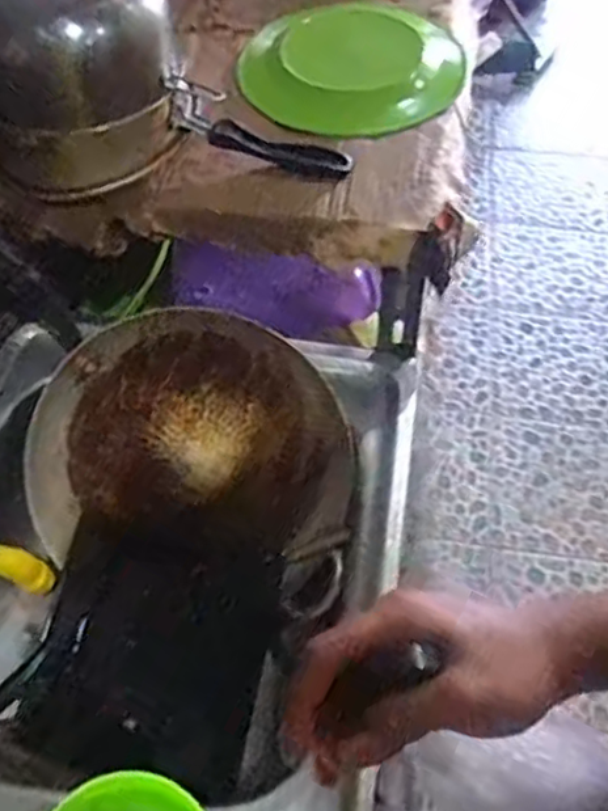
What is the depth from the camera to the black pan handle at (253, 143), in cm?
69.6
